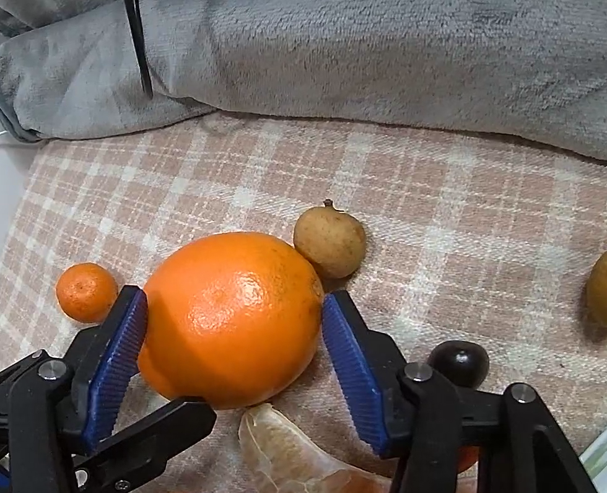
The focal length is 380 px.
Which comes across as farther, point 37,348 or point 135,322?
point 37,348

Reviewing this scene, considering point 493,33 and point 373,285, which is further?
point 373,285

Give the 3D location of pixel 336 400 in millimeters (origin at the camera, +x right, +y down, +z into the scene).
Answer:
(15, 63, 147)

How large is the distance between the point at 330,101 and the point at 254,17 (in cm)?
5.1

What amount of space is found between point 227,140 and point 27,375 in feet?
0.541

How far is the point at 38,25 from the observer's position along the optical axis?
0.226m

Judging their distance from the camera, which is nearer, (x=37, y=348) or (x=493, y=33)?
(x=493, y=33)

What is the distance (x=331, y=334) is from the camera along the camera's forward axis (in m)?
0.115

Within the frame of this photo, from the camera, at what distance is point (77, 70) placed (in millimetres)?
223

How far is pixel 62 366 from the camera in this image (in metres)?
0.069

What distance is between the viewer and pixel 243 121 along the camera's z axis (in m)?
0.202

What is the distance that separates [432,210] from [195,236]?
0.388ft

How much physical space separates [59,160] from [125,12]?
0.164m

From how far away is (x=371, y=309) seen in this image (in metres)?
0.152

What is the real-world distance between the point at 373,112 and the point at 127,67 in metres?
0.148

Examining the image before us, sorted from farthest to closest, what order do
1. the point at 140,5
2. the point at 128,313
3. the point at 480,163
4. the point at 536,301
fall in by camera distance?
the point at 140,5 > the point at 480,163 > the point at 536,301 > the point at 128,313

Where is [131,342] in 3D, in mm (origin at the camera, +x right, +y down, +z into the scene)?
(-47, 28, 97)

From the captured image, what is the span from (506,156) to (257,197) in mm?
119

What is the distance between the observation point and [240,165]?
194 mm

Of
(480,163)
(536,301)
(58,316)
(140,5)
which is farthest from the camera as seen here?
(58,316)

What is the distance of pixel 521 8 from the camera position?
0.305 feet

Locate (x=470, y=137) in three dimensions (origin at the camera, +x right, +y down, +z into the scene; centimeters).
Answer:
(7.5, -4.4, 15.1)

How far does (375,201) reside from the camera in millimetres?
162
